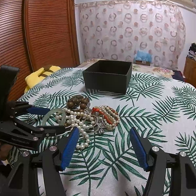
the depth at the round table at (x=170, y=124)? about 0.165 m
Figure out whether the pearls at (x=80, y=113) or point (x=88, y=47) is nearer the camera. the pearls at (x=80, y=113)
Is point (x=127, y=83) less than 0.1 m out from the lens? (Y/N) N
